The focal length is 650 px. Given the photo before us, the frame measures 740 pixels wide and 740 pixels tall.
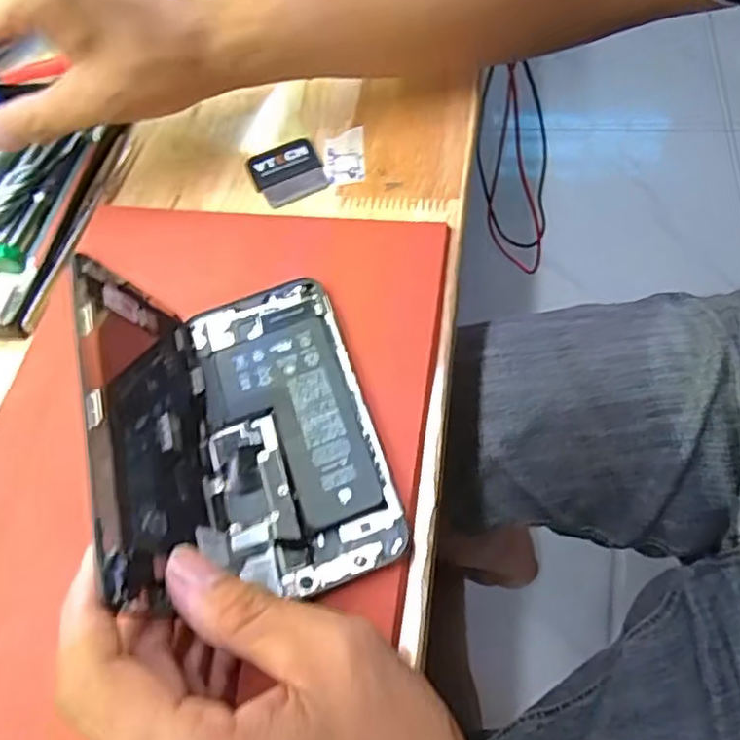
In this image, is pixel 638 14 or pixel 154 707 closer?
pixel 154 707

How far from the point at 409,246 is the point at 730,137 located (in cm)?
131.1

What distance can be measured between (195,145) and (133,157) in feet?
0.116

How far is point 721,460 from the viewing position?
403mm

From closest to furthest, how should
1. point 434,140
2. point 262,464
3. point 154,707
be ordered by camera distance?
point 154,707 → point 262,464 → point 434,140

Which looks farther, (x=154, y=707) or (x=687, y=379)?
(x=687, y=379)

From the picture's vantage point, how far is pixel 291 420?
0.940ft

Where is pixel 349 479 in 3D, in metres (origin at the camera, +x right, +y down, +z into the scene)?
(-0.006, 0.042, 0.269)

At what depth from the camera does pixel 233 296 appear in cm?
32.1

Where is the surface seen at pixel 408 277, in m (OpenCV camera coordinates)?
(0.021, -0.048, 0.314)

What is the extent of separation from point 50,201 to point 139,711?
0.969ft

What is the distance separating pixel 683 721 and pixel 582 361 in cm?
21.9

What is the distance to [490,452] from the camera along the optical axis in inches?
16.58

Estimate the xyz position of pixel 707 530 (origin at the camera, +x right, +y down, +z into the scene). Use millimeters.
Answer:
(229, 106, 424)

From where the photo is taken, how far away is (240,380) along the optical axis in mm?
299

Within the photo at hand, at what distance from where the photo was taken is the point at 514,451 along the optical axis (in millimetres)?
420

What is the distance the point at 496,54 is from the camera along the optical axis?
35.1 centimetres

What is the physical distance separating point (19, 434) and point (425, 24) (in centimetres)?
28.0

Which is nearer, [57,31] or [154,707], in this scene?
[154,707]

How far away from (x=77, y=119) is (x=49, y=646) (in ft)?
0.758

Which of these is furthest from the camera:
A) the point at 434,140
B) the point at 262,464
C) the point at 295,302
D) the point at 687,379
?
the point at 687,379

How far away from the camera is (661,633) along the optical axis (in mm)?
432

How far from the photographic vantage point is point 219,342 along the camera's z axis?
0.312 metres
